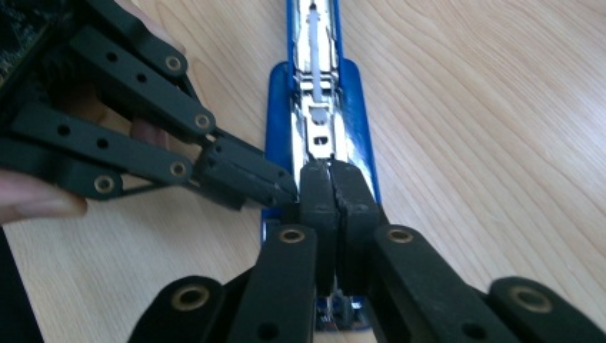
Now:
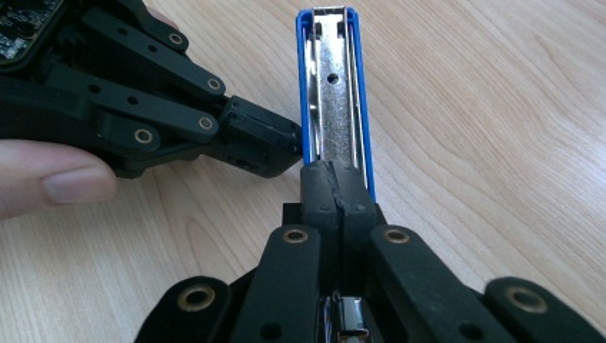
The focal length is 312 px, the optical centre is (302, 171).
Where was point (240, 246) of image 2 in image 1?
[236, 79]
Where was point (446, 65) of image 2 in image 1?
out of view
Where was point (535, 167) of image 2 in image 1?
[486, 24]
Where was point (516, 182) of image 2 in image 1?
[468, 34]
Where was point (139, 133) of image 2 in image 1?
on the gripper
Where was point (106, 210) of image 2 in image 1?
hidden
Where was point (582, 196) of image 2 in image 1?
[521, 46]
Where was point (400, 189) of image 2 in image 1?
[370, 38]
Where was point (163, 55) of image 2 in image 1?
on the gripper
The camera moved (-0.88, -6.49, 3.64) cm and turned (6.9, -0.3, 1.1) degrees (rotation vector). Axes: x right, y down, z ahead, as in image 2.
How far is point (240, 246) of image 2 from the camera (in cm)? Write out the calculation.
Match in image 1: (236, 79)
Lens distortion: small
Without the rotation = (236, 79) rotated by (-6.9, 0.3, -1.1) degrees = (238, 120)
Disparity in y = 120 - 246 = -126 px
Pixels from centre = 120 - 171 = -51 px
Depth = (focal length * move down - pixels from centre * move ahead) / disparity = (312 * (-6.49) - (-51) * 3.64) / (-126) = (-2024.88 - (-185.64)) / (-126) = -1839.24 / (-126) = 14.6 cm
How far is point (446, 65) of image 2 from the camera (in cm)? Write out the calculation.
Match in image 1: out of view, so can't triangulate
Depth by eye ≈ 18.1 cm
